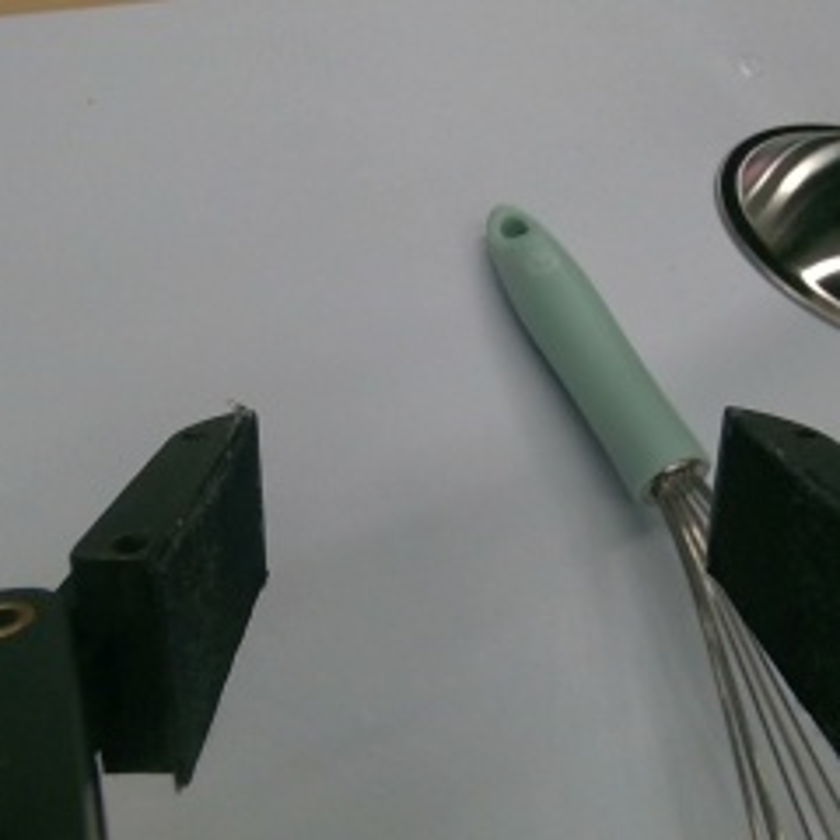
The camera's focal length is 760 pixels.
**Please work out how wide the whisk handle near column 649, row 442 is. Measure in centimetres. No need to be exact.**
2 centimetres

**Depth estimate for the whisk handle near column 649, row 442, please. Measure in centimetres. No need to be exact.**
20 centimetres

